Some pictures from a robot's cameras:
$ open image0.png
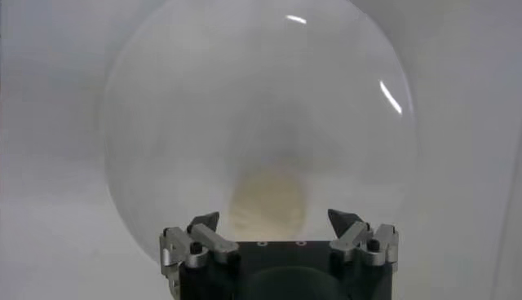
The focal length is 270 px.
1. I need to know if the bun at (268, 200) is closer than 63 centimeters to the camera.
yep
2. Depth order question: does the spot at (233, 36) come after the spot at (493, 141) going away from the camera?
nope
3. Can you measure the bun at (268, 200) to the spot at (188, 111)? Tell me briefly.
Estimated: 12.2 centimeters.
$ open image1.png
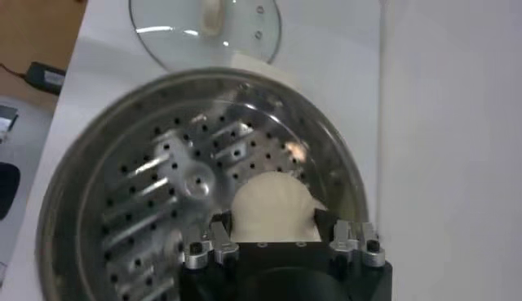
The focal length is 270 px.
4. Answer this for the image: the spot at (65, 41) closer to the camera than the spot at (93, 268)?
nope
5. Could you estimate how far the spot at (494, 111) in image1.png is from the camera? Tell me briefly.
Close to 39.1 centimeters.
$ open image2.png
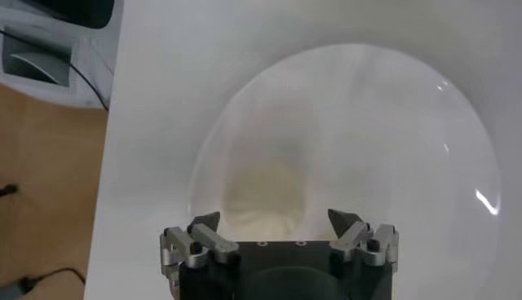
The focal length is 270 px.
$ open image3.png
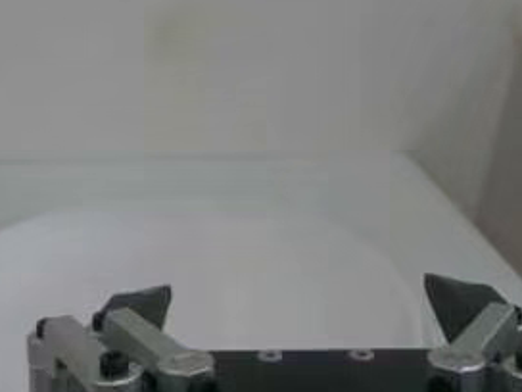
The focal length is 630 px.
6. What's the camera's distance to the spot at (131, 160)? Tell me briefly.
Somewhere near 69.7 centimeters.
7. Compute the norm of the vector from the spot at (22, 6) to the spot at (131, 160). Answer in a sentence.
It's about 19.5 centimeters.
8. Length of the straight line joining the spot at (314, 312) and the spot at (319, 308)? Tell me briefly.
0.6 centimeters
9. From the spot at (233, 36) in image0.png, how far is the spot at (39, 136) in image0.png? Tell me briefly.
approx 19.9 centimeters
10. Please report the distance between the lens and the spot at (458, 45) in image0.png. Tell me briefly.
Depth: 31.7 centimeters.
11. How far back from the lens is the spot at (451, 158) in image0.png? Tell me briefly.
Depth: 33.3 centimeters.
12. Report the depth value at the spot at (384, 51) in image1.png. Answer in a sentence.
The camera is 62.4 centimeters from the spot at (384, 51) in image1.png.
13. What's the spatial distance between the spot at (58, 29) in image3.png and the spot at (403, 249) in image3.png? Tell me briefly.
Straight line: 41.4 centimeters.
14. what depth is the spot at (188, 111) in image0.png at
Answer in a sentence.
The camera is 25.8 centimeters from the spot at (188, 111) in image0.png.
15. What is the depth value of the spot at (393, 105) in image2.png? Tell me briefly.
Estimated at 27.0 centimeters.
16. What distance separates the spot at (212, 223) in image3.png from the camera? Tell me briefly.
Estimated at 50.2 centimeters.
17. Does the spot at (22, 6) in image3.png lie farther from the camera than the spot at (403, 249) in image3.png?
yep
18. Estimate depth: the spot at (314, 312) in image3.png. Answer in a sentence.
The spot at (314, 312) in image3.png sits about 40.7 centimeters away.
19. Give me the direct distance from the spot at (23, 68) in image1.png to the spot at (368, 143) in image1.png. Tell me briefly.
132.6 centimeters
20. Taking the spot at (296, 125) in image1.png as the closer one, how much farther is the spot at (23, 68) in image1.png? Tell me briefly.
74.9 centimeters more distance.
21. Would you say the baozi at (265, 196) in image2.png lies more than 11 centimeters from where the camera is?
yep
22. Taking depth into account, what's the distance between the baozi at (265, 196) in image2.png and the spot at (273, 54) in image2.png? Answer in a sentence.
I get 14.1 centimeters.
